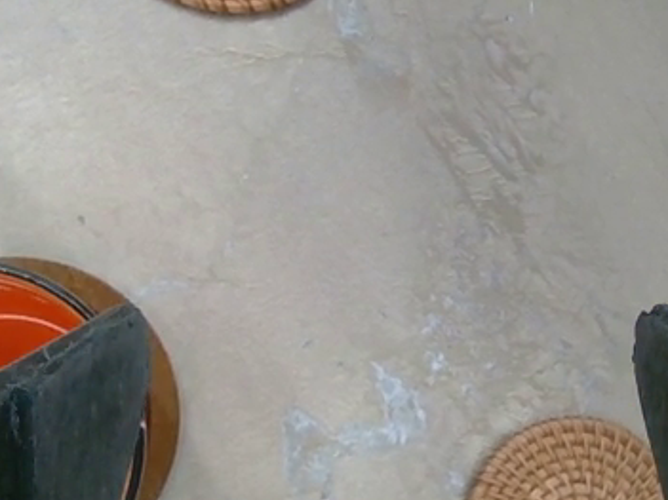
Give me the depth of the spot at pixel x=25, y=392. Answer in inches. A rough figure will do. 4 inches
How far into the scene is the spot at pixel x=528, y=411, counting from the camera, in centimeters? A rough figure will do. 33 centimeters
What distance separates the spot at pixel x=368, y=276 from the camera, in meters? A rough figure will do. 0.32 meters
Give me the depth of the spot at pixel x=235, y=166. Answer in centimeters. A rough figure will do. 32 centimeters
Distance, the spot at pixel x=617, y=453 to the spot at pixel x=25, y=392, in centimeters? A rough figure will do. 28 centimeters
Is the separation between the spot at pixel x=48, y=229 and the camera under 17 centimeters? no
